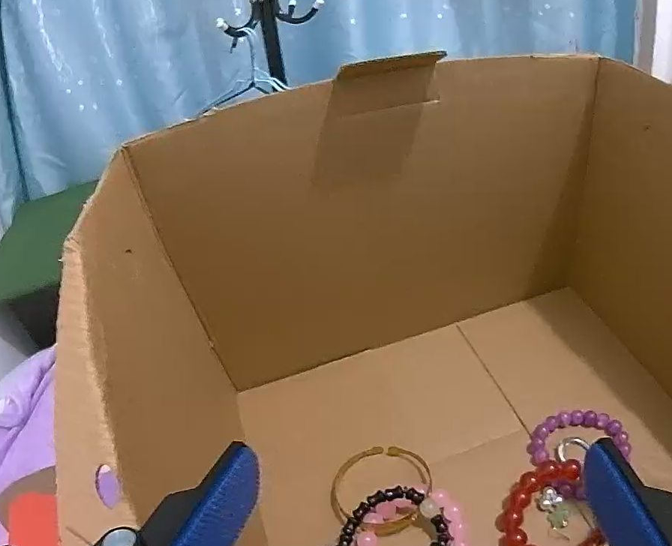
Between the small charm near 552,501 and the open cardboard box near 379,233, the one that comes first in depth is the small charm.
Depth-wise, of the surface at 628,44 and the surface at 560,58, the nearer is the surface at 560,58.
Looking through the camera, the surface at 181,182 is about 9.8 inches away.
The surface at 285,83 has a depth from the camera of 34.6 inches.
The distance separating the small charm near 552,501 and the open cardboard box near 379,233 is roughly 8.0 inches.
